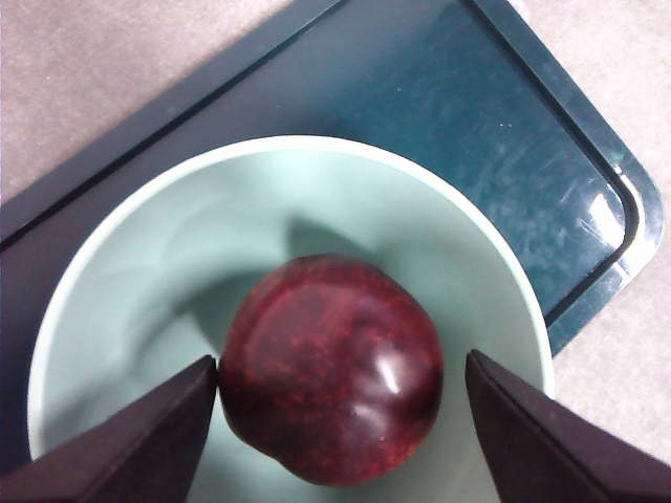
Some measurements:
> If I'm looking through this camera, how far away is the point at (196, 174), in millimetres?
~113 millimetres.
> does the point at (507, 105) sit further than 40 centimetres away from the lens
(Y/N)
N.
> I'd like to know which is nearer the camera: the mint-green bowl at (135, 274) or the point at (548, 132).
The mint-green bowl at (135, 274).
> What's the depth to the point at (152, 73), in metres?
~0.171 metres.
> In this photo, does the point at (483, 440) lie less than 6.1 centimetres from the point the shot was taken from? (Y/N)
N.
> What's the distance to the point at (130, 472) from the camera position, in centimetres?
~8.2 centimetres.
